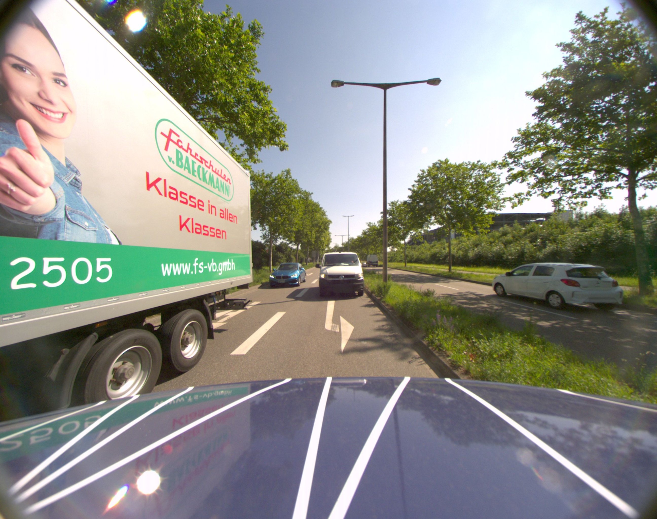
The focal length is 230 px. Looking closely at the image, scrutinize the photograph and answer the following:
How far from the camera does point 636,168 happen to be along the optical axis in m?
8.67

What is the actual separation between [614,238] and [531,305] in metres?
19.0

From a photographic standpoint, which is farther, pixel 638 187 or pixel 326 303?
pixel 638 187

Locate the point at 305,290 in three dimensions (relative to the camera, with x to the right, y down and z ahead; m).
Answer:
(-1.33, 1.58, 12.79)

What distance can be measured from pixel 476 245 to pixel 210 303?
46.8 meters

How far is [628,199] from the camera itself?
29.6 ft

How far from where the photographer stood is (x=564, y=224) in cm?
2745

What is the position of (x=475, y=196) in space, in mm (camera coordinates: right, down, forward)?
(14078, -6298, 22218)

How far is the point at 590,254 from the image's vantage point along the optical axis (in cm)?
1936

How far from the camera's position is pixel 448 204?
2118cm

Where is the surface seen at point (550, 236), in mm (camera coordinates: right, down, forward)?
(25926, -2989, 27048)

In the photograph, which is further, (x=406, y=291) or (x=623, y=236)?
(x=623, y=236)

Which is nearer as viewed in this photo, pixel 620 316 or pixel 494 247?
pixel 620 316

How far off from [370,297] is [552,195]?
36.9 feet

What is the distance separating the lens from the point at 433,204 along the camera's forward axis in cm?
2101

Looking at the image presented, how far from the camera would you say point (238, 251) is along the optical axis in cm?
482

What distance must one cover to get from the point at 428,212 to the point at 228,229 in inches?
853

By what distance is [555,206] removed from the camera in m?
11.6

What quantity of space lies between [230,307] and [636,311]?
31.8 feet

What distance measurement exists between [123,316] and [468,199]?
25172 millimetres

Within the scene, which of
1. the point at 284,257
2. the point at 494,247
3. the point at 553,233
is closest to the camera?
the point at 553,233

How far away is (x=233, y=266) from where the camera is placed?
4649 mm

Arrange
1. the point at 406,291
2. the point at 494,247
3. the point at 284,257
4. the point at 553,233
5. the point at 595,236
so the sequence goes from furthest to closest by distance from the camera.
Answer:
the point at 284,257 > the point at 494,247 > the point at 553,233 > the point at 595,236 > the point at 406,291
